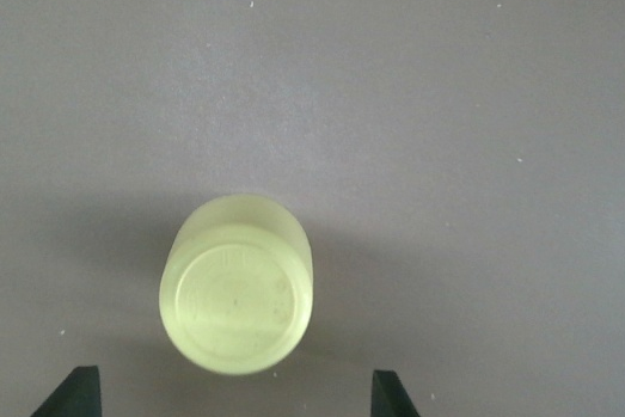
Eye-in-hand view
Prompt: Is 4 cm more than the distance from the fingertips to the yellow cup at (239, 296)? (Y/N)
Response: Y

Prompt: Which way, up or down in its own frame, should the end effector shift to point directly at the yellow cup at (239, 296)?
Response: up

